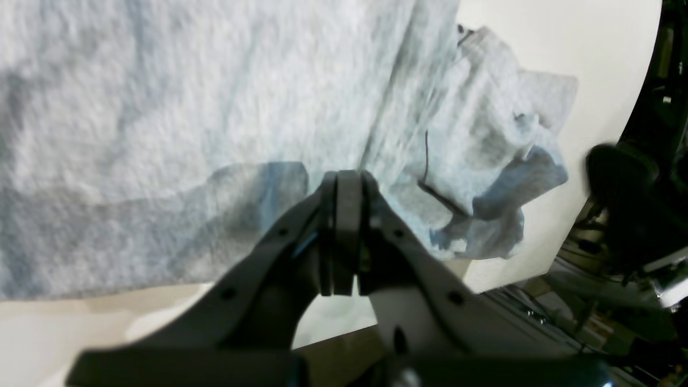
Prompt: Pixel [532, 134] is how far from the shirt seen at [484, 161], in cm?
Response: 4.0 cm

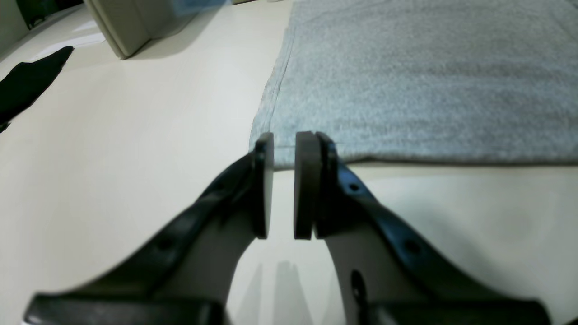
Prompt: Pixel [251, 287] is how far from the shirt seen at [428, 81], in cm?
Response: 27.2 cm

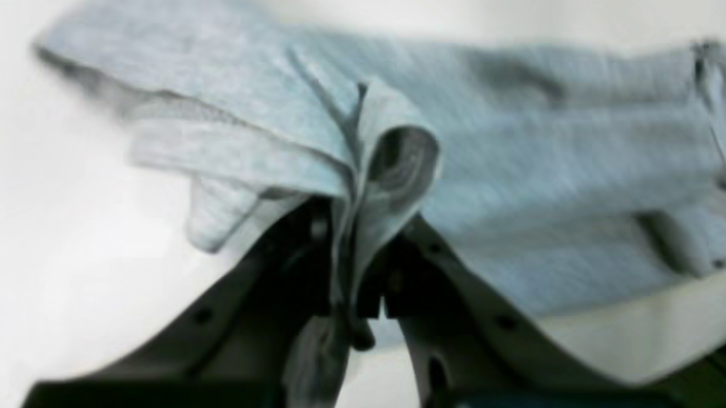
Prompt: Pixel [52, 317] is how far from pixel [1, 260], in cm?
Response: 3.8 cm

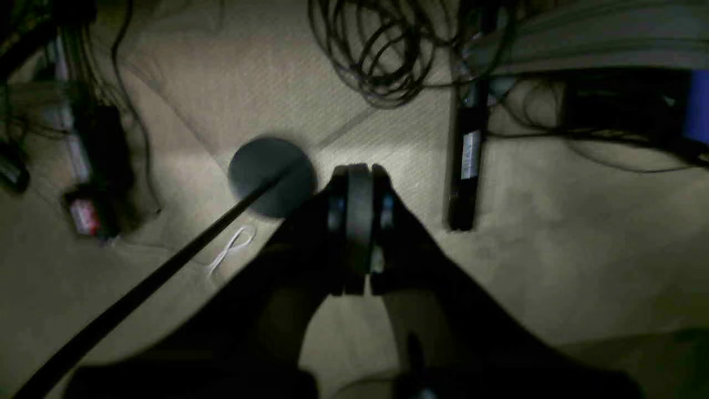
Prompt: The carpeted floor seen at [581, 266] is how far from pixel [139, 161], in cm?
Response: 54.0 cm

